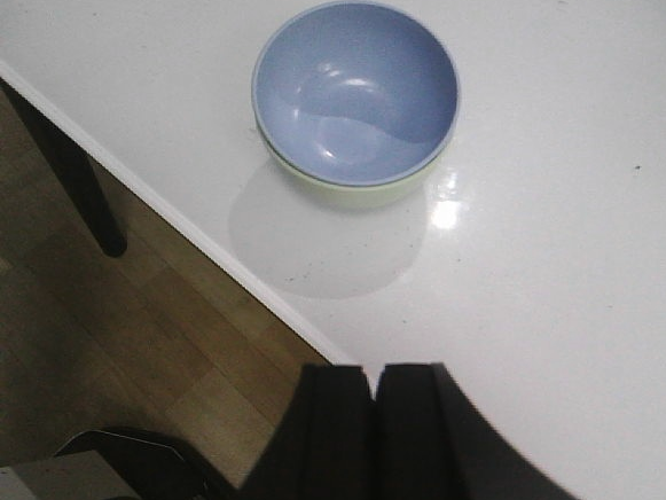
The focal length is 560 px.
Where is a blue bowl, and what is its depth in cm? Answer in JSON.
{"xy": [355, 84], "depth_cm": 42.7}
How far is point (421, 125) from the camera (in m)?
0.403
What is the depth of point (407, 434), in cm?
9.2
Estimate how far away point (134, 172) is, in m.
0.417
